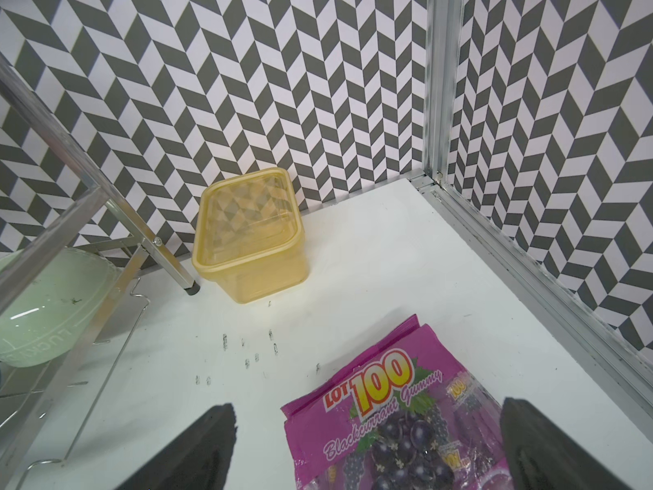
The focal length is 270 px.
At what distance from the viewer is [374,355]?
8.27 inches

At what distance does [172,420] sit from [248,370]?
0.076 m

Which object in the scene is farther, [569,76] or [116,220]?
[116,220]

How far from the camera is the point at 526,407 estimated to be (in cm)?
7.8

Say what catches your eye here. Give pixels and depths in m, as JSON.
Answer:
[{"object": "purple bag", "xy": [403, 445], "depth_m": 0.165}]

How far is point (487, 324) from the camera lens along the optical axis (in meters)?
0.261

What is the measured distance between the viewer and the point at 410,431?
167mm

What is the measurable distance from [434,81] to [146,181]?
0.414 meters

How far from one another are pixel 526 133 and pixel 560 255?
0.459 ft

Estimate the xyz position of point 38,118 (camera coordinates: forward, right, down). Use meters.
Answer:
(0.225, -0.216, -0.088)

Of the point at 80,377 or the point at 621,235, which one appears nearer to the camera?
the point at 621,235

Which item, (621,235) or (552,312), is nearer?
(621,235)

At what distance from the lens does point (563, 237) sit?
298mm

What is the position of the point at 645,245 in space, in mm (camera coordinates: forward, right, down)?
(224, 284, 0)

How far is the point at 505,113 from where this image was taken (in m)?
0.326

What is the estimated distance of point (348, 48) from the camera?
0.353 metres

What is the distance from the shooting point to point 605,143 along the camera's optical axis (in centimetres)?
23.4

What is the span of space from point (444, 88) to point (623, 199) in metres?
0.256
